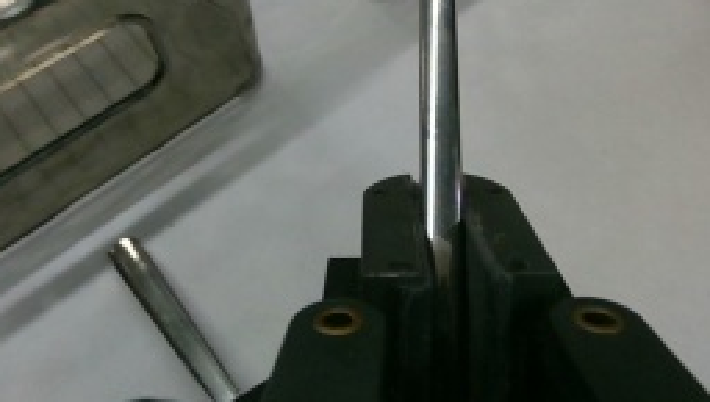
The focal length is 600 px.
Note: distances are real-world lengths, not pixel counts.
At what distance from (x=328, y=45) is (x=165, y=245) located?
0.303 ft

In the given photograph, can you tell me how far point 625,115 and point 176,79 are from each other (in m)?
0.15

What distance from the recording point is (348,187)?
199mm

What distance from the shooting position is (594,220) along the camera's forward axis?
7.57 inches

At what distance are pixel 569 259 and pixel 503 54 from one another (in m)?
0.08

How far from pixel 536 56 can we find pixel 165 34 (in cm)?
13.1

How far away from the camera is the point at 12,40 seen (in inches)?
5.29

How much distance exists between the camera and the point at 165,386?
173 millimetres

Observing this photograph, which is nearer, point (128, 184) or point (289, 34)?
point (128, 184)

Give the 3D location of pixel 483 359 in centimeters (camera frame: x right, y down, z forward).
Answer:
(1.7, 2.1, 8.0)

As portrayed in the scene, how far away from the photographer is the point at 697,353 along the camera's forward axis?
0.571 ft

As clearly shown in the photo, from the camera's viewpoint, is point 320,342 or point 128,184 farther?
point 128,184

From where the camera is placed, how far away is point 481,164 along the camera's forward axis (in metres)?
0.20

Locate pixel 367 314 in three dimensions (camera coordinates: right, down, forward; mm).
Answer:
(2, 14, 73)

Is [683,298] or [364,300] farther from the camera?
[683,298]

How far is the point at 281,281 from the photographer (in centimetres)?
18.6

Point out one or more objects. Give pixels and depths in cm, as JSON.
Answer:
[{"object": "metal rod", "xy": [436, 29], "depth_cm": 11.9}]

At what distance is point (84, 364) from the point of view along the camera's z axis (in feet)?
0.58
